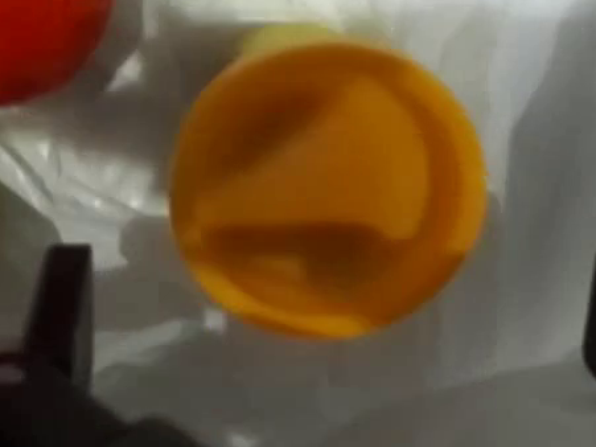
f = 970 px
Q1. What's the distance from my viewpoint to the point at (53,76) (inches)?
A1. approx. 6 in

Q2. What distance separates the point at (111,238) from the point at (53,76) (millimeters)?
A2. approx. 54 mm

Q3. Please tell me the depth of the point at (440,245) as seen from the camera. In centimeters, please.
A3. approx. 16 cm

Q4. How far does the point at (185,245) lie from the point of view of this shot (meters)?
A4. approx. 0.16 m

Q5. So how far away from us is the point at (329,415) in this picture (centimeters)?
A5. approx. 23 cm

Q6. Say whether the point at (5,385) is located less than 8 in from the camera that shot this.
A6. yes

